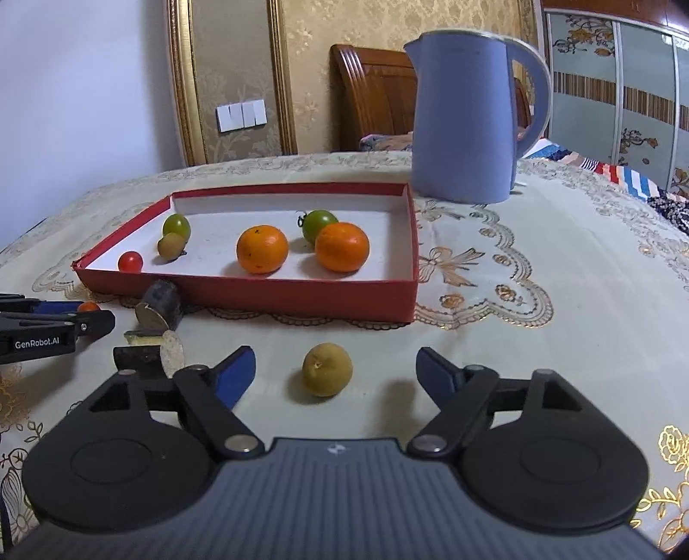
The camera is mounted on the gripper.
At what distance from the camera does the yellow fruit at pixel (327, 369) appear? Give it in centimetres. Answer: Approx. 15.4 centimeters
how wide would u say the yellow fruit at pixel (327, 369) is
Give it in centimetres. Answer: Approx. 2.6 centimeters
